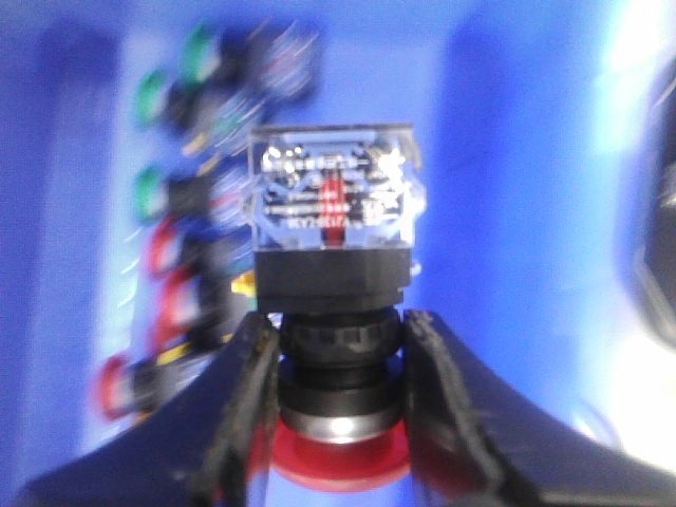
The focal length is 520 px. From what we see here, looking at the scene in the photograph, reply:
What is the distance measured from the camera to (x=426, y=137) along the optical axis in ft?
1.059

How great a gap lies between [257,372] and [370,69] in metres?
0.273

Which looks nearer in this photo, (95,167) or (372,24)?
(372,24)

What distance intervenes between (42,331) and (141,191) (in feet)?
0.422

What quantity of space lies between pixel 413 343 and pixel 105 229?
305 mm

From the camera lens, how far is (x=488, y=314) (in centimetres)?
28.9

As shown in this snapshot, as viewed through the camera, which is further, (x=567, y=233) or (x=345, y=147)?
(x=567, y=233)

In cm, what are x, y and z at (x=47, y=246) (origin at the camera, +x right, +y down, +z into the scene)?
(-20.0, 1.1, 35.8)

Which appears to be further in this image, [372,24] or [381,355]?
[372,24]

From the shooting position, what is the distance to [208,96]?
0.315 m

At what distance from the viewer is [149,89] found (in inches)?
12.47

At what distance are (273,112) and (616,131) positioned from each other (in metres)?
0.197

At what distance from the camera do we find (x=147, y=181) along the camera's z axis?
318 millimetres

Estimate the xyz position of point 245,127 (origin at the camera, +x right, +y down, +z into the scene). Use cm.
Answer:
(-5.6, -6.2, 31.0)

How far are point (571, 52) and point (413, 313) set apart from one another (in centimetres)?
17.6

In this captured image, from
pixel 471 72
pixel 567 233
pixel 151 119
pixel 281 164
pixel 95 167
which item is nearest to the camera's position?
pixel 281 164

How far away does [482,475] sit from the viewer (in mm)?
65

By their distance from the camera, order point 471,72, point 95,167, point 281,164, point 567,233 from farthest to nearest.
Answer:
1. point 95,167
2. point 471,72
3. point 567,233
4. point 281,164

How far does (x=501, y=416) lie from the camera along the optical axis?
74 mm

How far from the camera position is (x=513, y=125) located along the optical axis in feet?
0.870

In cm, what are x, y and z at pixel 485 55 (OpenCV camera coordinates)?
(8.0, -9.5, 28.3)

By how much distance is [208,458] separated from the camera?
0.061m

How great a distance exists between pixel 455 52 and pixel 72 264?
285 mm
